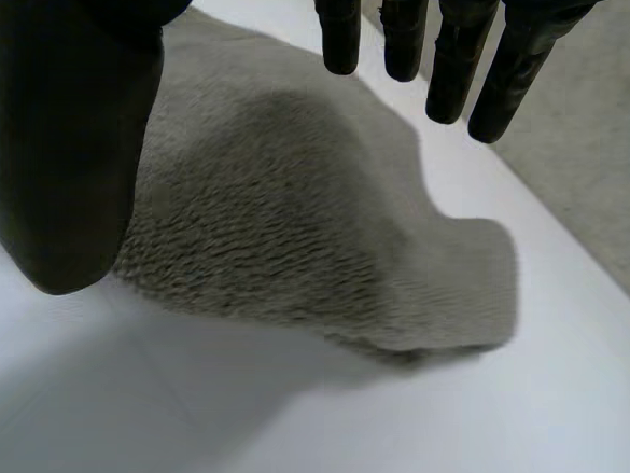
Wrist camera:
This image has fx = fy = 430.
From the look of it, the spot at pixel <569, 381> is 39.2 centimetres from the camera.
Of the spot at pixel <605, 240> and the spot at pixel <590, 431>, the camera is closer to the spot at pixel <590, 431>.
The distance of the spot at pixel <605, 240> from the spot at pixel <589, 391> is about 22.3 centimetres.
